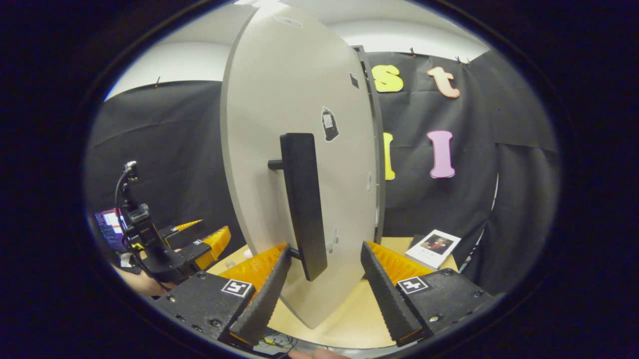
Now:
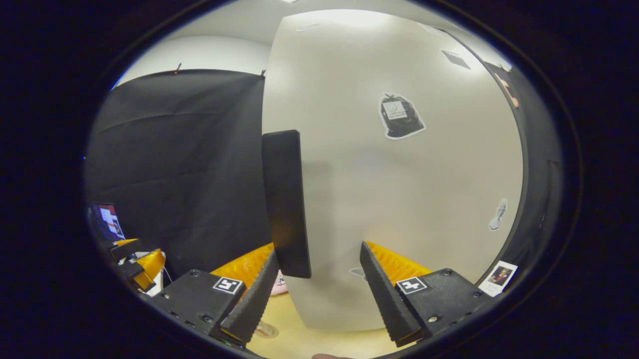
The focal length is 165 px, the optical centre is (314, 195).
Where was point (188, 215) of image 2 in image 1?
[174, 206]
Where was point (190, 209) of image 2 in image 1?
[175, 200]
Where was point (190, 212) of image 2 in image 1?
[175, 203]
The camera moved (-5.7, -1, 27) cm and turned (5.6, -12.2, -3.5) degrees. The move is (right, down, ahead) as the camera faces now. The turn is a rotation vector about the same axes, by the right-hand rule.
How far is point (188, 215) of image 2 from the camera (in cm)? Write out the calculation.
Same point in image 1: (174, 206)
Lens distortion: too large to triangulate
Depth ≈ 76.4 cm
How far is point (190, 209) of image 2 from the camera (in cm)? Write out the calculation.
Same point in image 1: (175, 200)
Lens distortion: too large to triangulate
Depth ≈ 76.2 cm
